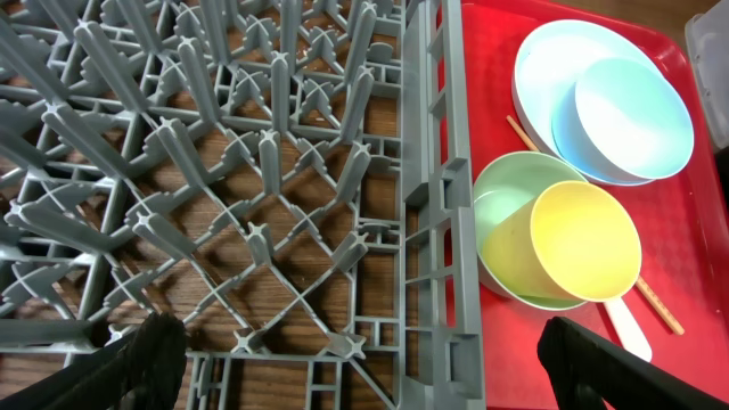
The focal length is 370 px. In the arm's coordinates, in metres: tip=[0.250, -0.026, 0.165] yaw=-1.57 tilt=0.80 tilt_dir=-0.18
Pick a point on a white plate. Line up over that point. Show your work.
White plate: pixel (567, 43)
Where the gripper would land: (315, 333)
Gap right in the image ≈ 0.250 m
Gap up in the image ≈ 0.293 m
Image right, in the arm's axes = (cos(yaw), sin(yaw)) = (cos(-1.57), sin(-1.57)) = (0.001, -1.000)
Image up, in the arm's axes = (-sin(yaw), cos(yaw)) = (1.000, 0.001)
Move = gap right × image right + gap up × image up = 0.250 × (0.001, -1.000) + 0.293 × (1.000, 0.001) = (0.293, -0.250) m
Target = tip + move = (0.250, -0.026) + (0.293, -0.250) = (0.543, -0.276) m
Length of the move = √(0.293² + (-0.250)²) = 0.385 m
Lined up to begin with (within 0.02 m)? 0.385 ≥ 0.02, so no
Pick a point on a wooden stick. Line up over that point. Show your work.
Wooden stick: pixel (669, 317)
Where the gripper would land: (315, 333)
Gap right in the image ≈ 0.302 m
Gap up in the image ≈ 0.016 m
Image right, in the arm's axes = (cos(yaw), sin(yaw)) = (cos(-1.57), sin(-1.57)) = (0.001, -1.000)
Image up, in the arm's axes = (-sin(yaw), cos(yaw)) = (1.000, 0.001)
Move = gap right × image right + gap up × image up = 0.302 × (0.001, -1.000) + 0.016 × (1.000, 0.001) = (0.016, -0.302) m
Target = tip + move = (0.250, -0.026) + (0.016, -0.302) = (0.266, -0.328) m
Length of the move = √(0.016² + (-0.302)²) = 0.302 m
Lined up to begin with (within 0.02 m)? 0.302 ≥ 0.02, so no
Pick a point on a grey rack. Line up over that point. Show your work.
Grey rack: pixel (89, 47)
Where the gripper would land: (315, 333)
Gap right in the image ≈ -0.141 m
Gap up in the image ≈ 0.151 m
Image right, in the arm's axes = (cos(yaw), sin(yaw)) = (cos(-1.57), sin(-1.57)) = (0.001, -1.000)
Image up, in the arm's axes = (-sin(yaw), cos(yaw)) = (1.000, 0.001)
Move = gap right × image right + gap up × image up = -0.141 × (0.001, -1.000) + 0.151 × (1.000, 0.001) = (0.151, 0.141) m
Target = tip + move = (0.250, -0.026) + (0.151, 0.141) = (0.401, 0.115) m
Length of the move = √(0.151² + 0.141²) = 0.207 m
Lined up to begin with (within 0.02 m)? 0.207 ≥ 0.02, so no
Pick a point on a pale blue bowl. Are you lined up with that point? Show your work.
Pale blue bowl: pixel (621, 120)
Where the gripper would land: (315, 333)
Gap right in the image ≈ 0.296 m
Gap up in the image ≈ 0.207 m
Image right, in the arm's axes = (cos(yaw), sin(yaw)) = (cos(-1.57), sin(-1.57)) = (0.001, -1.000)
Image up, in the arm's axes = (-sin(yaw), cos(yaw)) = (1.000, 0.001)
Move = gap right × image right + gap up × image up = 0.296 × (0.001, -1.000) + 0.207 × (1.000, 0.001) = (0.207, -0.296) m
Target = tip + move = (0.250, -0.026) + (0.207, -0.296) = (0.457, -0.322) m
Length of the move = √(0.207² + (-0.296)²) = 0.361 m
Lined up (within 0.02 m)? 0.361 ≥ 0.02, so no
